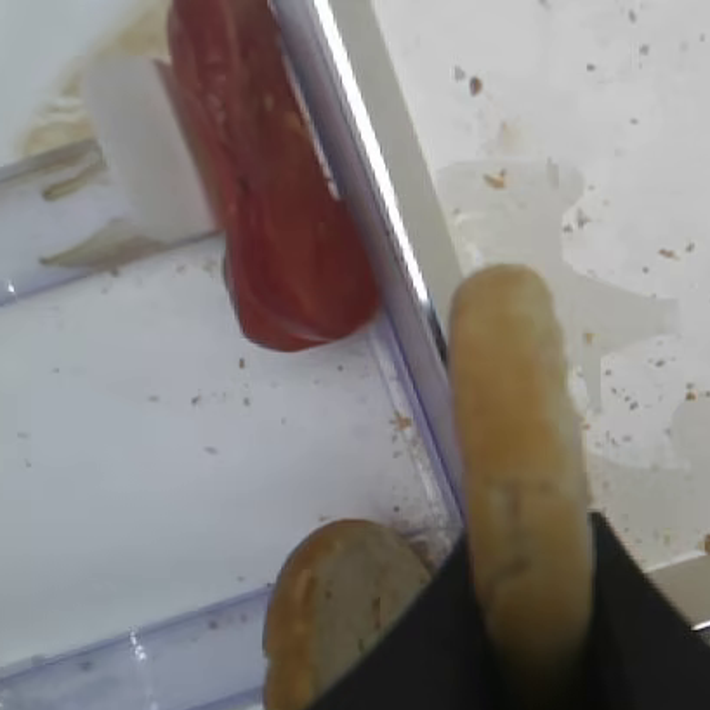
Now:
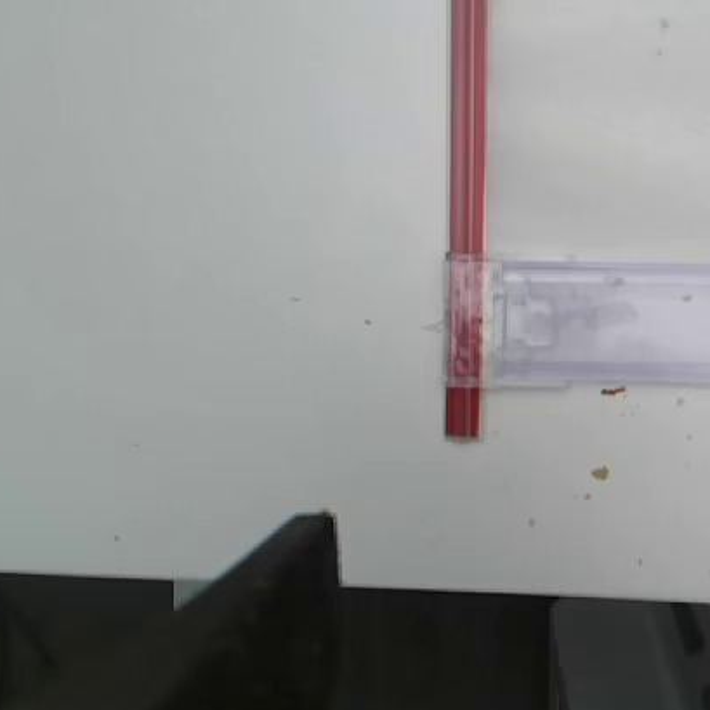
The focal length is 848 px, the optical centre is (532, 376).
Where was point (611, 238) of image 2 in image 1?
[64, 628]
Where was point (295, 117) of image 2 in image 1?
out of view
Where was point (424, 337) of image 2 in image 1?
out of view
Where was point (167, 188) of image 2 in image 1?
out of view
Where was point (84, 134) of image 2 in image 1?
out of view
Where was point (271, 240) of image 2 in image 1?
out of view
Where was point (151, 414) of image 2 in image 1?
out of view
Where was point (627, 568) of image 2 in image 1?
out of view
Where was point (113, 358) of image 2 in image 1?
out of view
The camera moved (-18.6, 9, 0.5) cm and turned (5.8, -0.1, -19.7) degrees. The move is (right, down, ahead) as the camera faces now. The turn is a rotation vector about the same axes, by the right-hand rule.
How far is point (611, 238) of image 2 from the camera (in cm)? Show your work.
In image 1: (64, 628)
Lens distortion: small
With the camera's turn undone = (64, 628) rotated by (-5.8, 0.1, 19.7) degrees = (-20, 543)
Parallax in x = -20 − 611 = -631 px
Pixels from centre = -20 − 532 = -552 px
Depth = (focal length × move right − pixels from centre × move ahead) / parallax = (848 × (-18.6) − (-552) × 0.5) / (-631) = (-15772.8 − (-276)) / (-631) = -15496.8 / (-631) = 24.6 cm
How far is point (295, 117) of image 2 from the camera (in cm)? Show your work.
In image 1: out of view, so can't triangulate
Estimated depth ≈ 24.7 cm
